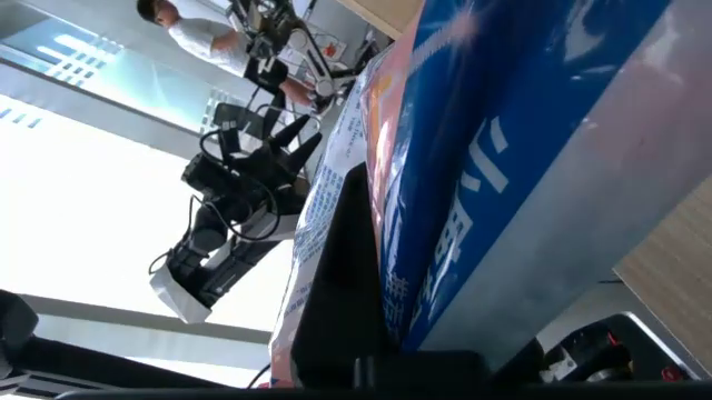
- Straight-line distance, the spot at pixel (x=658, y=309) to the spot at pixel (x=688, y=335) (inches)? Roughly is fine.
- 1 in
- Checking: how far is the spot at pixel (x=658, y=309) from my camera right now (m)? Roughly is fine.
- 0.31 m
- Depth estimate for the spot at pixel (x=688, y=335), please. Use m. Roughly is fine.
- 0.29 m
